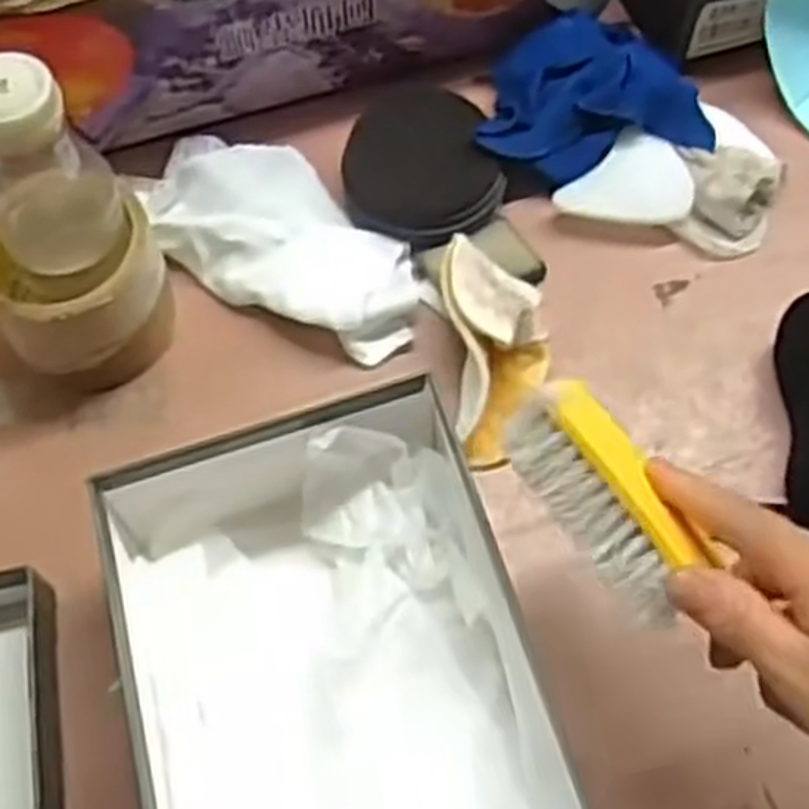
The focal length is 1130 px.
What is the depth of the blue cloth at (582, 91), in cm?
67.0
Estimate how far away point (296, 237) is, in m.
0.613
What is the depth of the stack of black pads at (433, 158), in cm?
64.6
